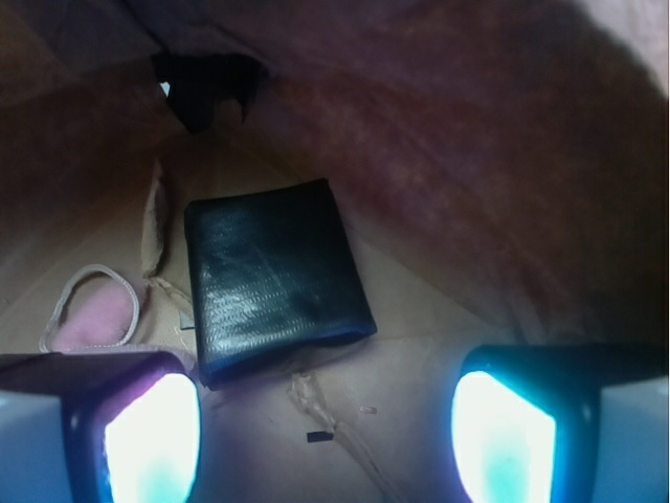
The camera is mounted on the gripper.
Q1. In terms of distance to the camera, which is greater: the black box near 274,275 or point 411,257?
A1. Point 411,257.

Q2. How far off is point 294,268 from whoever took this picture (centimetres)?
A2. 8.9cm.

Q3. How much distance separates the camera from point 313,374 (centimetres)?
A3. 9.9cm.

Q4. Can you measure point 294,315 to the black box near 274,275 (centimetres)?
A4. 1.2cm.

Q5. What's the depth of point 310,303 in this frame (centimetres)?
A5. 8.6cm.

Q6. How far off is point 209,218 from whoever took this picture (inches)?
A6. 3.7in.

